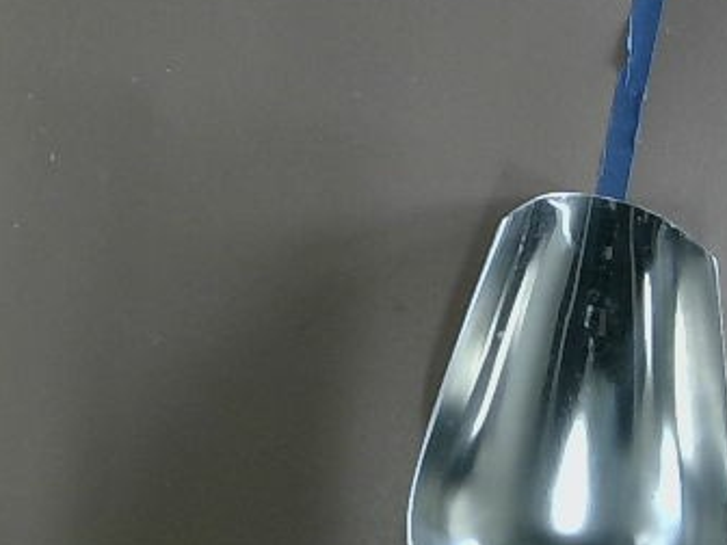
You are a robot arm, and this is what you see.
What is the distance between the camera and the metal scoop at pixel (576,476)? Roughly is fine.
Approximately 31 centimetres
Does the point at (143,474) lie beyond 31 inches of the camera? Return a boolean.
False
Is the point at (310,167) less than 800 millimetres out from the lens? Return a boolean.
True
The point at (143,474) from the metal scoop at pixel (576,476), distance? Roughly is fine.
Approximately 14 centimetres
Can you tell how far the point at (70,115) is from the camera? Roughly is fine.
Approximately 34 centimetres
